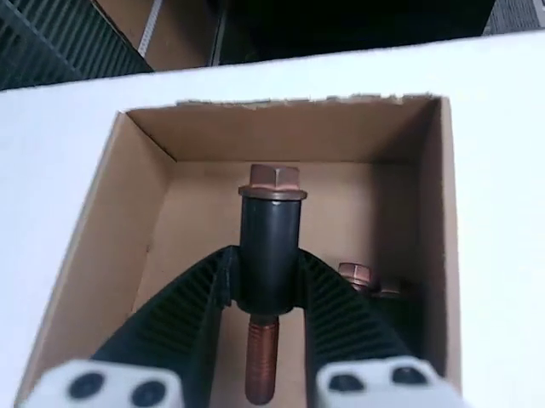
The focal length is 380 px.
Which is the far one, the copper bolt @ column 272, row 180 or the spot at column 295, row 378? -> spot at column 295, row 378
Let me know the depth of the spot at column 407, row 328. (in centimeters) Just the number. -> 15.9
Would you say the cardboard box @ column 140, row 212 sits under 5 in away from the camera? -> No
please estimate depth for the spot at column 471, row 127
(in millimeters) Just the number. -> 203
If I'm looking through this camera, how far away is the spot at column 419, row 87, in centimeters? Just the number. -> 22.2
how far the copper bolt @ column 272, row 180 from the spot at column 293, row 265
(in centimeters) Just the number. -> 3.0
